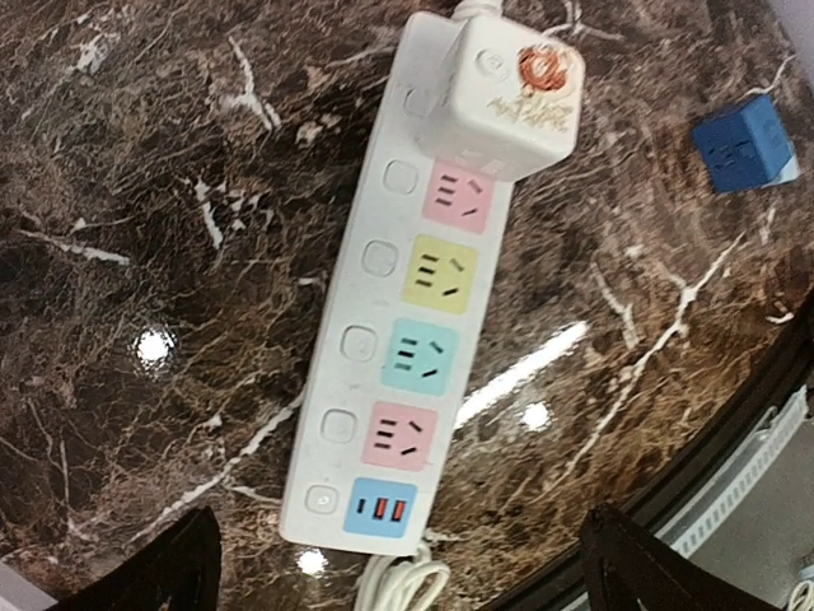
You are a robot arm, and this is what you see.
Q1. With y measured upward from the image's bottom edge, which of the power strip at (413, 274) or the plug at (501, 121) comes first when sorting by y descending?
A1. the plug

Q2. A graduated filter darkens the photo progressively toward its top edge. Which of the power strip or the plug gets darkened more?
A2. the plug

